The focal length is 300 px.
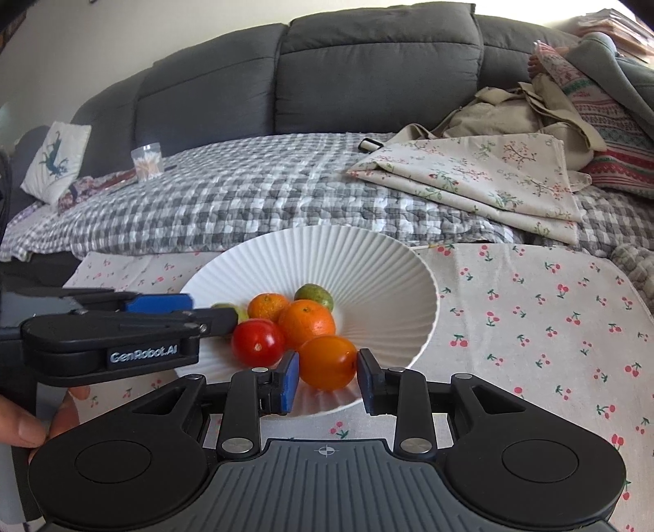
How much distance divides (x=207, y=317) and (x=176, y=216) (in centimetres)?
28.8

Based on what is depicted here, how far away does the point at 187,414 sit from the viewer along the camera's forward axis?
0.217 ft

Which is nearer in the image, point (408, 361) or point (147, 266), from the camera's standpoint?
point (408, 361)

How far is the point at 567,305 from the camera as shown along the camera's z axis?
217 mm

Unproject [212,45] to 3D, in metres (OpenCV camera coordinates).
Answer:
(-0.401, -0.818, 0.759)

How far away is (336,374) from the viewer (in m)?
0.131

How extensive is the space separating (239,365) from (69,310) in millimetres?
123

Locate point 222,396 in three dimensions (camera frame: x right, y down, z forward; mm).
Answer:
(-33, 35, 86)

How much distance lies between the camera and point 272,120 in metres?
0.808

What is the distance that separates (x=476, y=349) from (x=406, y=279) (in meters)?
0.080

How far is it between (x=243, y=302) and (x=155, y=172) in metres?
0.499

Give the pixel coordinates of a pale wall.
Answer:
[102, 44]

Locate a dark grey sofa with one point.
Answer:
[380,69]

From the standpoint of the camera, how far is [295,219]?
35.2cm

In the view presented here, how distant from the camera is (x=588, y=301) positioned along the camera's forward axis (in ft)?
0.682

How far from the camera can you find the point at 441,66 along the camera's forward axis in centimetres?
59.0

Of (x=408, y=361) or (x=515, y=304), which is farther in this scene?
(x=515, y=304)

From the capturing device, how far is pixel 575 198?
298 mm

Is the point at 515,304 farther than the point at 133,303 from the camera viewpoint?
Yes
